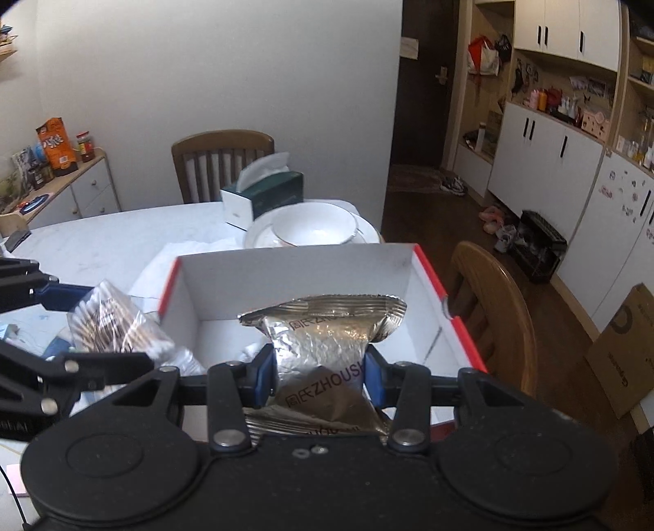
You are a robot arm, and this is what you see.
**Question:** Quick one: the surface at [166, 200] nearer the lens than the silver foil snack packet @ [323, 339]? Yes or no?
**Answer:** No.

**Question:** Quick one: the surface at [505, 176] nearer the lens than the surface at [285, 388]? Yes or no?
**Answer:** No.

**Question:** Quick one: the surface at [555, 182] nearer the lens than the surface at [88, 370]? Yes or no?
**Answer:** No.

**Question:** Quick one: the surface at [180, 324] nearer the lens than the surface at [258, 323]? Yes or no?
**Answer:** No.

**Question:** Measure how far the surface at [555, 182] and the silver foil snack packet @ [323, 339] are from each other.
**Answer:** 2.079 meters.

